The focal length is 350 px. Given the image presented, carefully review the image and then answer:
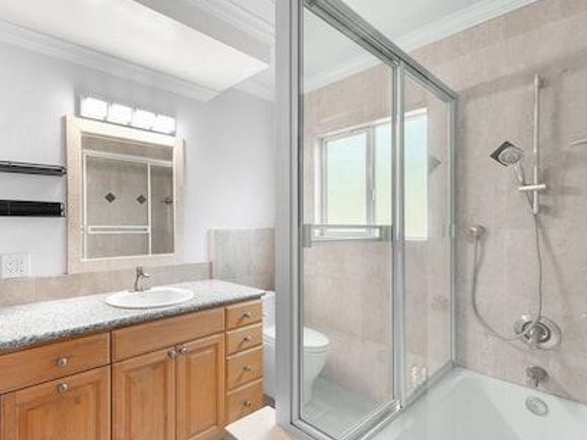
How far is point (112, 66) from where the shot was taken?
1967mm

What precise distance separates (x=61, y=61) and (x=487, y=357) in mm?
2739

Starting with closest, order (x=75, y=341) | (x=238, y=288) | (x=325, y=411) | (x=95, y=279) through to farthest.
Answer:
(x=325, y=411) → (x=75, y=341) → (x=95, y=279) → (x=238, y=288)

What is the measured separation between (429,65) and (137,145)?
1705 millimetres

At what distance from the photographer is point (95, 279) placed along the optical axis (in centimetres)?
188

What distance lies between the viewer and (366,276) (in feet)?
6.12

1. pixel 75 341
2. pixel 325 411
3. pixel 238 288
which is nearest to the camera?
pixel 325 411

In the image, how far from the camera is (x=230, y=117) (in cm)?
274

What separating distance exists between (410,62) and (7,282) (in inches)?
90.3

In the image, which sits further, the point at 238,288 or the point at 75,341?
the point at 238,288

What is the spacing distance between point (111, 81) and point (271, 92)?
1425mm

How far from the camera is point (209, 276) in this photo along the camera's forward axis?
8.30ft

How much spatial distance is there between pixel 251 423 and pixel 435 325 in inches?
50.1

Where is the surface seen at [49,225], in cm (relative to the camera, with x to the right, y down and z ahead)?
(-136, 3, 172)

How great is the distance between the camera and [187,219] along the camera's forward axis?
7.93ft

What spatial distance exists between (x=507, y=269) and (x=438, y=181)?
0.51 m

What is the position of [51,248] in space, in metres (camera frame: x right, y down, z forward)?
(-1.36, 0.16, 1.72)

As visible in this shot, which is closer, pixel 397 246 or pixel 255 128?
pixel 397 246

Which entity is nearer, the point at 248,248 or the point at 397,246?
the point at 397,246

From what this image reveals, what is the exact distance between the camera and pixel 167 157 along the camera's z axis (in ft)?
7.44

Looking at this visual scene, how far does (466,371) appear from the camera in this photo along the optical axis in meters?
1.90

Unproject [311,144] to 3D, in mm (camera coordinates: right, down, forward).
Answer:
(39, -224, 1059)

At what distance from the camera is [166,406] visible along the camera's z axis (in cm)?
165
